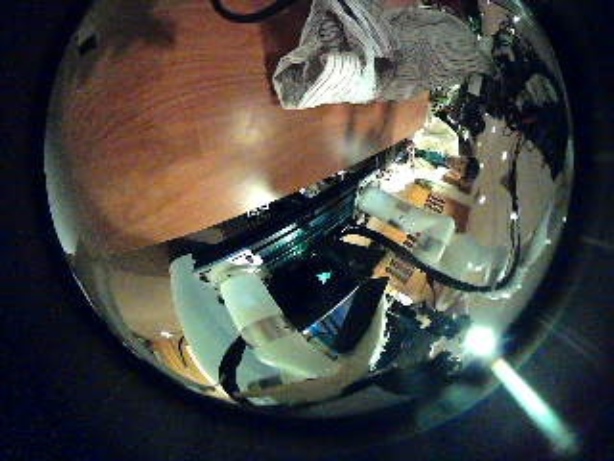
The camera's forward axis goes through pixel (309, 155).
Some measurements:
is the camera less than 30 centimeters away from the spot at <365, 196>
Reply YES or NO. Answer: NO
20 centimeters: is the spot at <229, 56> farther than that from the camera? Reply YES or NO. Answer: NO
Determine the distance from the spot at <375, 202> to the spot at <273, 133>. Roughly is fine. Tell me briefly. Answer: I'd say 41 centimeters.
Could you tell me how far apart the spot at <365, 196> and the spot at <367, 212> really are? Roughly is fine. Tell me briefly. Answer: Straight line: 6 centimeters.
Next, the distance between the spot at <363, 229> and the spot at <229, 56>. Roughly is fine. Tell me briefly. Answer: Looks like 49 centimeters.
